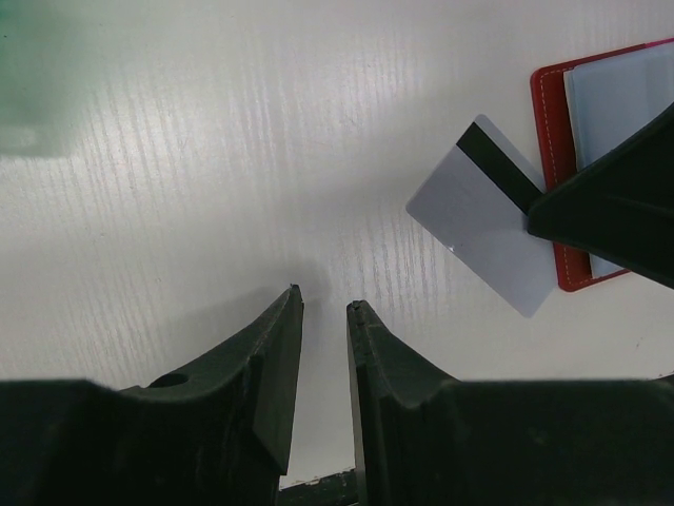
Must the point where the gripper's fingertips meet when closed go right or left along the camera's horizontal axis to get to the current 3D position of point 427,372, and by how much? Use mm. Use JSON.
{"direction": "right", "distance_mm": 24}

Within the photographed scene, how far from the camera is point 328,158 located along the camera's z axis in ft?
0.541

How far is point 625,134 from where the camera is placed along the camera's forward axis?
187 mm

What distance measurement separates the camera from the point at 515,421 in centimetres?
3.2

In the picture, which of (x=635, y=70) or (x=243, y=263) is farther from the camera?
(x=635, y=70)

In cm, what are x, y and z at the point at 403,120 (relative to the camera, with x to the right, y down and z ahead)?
(2.6, -5.7, 17.0)

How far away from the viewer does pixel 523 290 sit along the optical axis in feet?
0.642

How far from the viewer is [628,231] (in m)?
0.147

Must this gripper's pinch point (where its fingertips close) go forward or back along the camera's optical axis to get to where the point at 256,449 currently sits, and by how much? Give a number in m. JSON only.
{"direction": "back", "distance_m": 0.058}

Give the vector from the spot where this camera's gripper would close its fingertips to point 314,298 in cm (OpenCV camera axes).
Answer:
(-0.4, -0.2, 2.4)

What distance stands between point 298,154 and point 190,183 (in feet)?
0.140

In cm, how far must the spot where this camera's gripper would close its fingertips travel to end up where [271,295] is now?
2.9

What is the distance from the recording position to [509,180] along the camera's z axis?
0.185 m

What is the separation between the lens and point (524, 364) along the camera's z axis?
203 millimetres

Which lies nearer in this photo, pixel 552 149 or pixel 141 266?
pixel 141 266

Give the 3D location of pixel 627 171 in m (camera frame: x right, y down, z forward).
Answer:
(0.099, -0.030, 0.141)

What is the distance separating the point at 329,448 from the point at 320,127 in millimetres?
140

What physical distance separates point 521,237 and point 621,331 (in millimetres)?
83

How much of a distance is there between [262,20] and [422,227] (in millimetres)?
102

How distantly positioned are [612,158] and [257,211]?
0.130m

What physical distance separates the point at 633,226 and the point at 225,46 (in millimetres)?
160

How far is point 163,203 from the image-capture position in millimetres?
153

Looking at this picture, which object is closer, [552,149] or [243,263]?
[243,263]

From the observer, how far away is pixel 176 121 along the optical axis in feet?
0.492

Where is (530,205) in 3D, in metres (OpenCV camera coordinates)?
(0.085, -0.024, 0.182)
